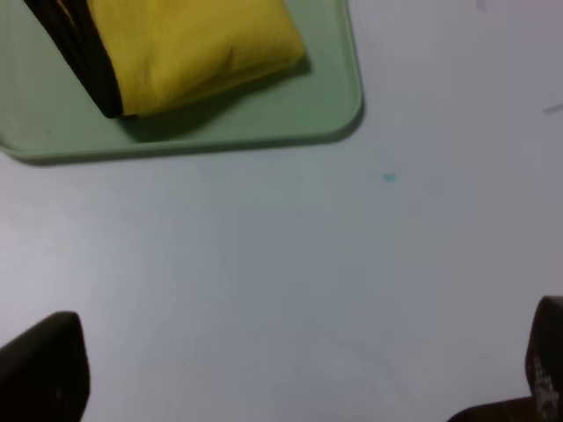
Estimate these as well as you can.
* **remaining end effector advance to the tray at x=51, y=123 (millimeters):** 259
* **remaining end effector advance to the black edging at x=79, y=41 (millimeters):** 251
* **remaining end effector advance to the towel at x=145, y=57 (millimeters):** 245
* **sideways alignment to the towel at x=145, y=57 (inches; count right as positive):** -3.5
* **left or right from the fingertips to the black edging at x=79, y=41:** left
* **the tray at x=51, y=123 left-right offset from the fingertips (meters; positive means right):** -0.161
